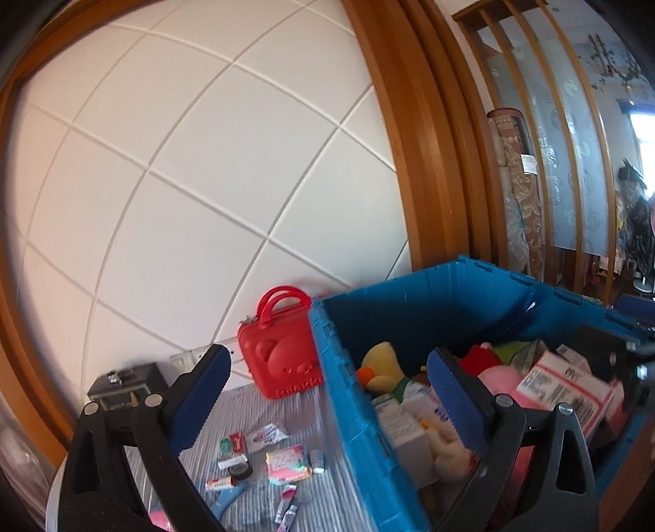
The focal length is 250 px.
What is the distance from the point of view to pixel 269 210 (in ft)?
2.204

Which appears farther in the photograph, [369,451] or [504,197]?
[504,197]

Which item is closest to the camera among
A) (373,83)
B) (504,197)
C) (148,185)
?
(148,185)

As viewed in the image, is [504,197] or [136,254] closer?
[136,254]

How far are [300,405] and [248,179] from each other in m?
0.631

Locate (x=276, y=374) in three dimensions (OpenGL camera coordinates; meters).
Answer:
(-0.126, -0.250, -0.601)

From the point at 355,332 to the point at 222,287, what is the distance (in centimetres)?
38.5

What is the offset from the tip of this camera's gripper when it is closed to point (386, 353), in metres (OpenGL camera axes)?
(0.103, -0.098, -0.281)

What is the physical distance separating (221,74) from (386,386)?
894 millimetres

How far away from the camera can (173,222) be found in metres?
0.582

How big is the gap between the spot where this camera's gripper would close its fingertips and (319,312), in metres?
0.323

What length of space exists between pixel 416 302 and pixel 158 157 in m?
0.785

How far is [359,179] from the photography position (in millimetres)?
741

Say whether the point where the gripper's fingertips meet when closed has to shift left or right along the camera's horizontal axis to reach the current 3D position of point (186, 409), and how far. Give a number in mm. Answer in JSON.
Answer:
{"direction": "left", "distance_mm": 48}

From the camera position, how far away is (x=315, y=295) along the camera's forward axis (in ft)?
2.514

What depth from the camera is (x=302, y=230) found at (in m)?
0.714

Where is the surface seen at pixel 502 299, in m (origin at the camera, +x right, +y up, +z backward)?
(0.365, -0.047, -0.429)

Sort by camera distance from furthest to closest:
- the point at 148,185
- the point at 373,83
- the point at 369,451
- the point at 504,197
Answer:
the point at 504,197 → the point at 373,83 → the point at 148,185 → the point at 369,451

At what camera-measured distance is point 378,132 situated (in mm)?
728

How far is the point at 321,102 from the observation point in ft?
2.124

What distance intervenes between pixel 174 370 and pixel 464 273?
0.876 m

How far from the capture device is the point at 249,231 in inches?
26.13

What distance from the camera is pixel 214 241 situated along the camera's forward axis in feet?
2.079

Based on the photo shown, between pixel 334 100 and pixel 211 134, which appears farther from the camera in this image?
pixel 334 100

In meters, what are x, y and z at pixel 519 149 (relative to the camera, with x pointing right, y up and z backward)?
(0.862, 0.568, -0.765)

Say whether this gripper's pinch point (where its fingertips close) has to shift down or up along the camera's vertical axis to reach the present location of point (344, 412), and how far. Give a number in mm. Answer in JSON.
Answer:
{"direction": "down", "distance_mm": 110}

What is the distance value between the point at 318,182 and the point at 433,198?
1.192ft
